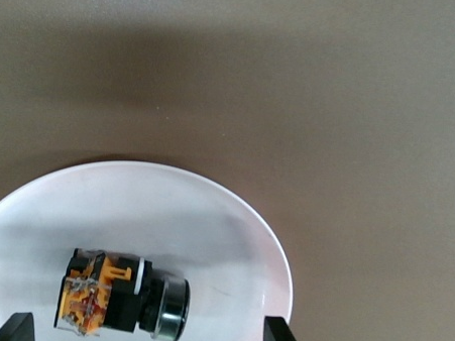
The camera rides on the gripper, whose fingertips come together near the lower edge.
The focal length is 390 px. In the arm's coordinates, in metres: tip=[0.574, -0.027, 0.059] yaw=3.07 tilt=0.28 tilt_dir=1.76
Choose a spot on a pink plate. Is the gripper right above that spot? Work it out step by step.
Pink plate: at (186, 206)
Spot straight below the gripper: (149, 250)
Gap right in the picture ≈ 0.020 m
Gap up in the picture ≈ 0.028 m
Picture right, in the arm's axes = (cos(yaw), sin(yaw)) = (cos(3.07), sin(3.07)) = (-0.997, 0.072)
Picture up, in the arm's axes = (-sin(yaw), cos(yaw)) = (-0.072, -0.997)
Move = gap right × picture right + gap up × picture up = 0.020 × (-0.997, 0.072) + 0.028 × (-0.072, -0.997) = (-0.022, -0.026) m
New position = tip + move = (0.574, -0.027) + (-0.022, -0.026) = (0.552, -0.053) m
Distance to move = √((-0.022)² + (-0.026)²) = 0.034 m
Lined up (within 0.02 m)? 0.034 ≥ 0.02, so no
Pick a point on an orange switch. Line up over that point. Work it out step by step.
Orange switch: at (117, 295)
Spot straight below the gripper: (149, 250)
Gap right in the picture ≈ -0.017 m
Gap up in the picture ≈ -0.009 m
Picture right, in the arm's axes = (cos(yaw), sin(yaw)) = (cos(3.07), sin(3.07)) = (-0.997, 0.072)
Picture up, in the arm's axes = (-sin(yaw), cos(yaw)) = (-0.072, -0.997)
Move = gap right × picture right + gap up × picture up = -0.017 × (-0.997, 0.072) + (-0.009) × (-0.072, -0.997) = (0.018, 0.008) m
New position = tip + move = (0.574, -0.027) + (0.018, 0.008) = (0.592, -0.019) m
Distance to move = √(0.018² + 0.008²) = 0.01970 m
Already lined up (within 0.02 m)? 0.01970 < 0.02, so yes
